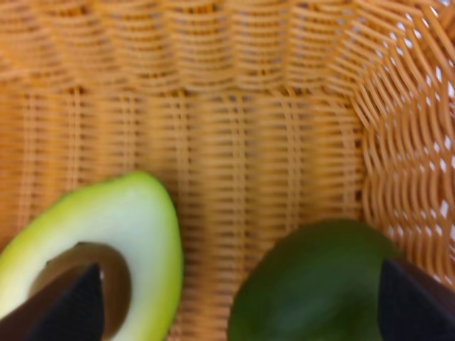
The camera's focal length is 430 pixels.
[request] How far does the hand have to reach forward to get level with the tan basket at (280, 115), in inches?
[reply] 4.3 inches.
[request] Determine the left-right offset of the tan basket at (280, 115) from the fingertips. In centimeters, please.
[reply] 2.3 centimeters right.
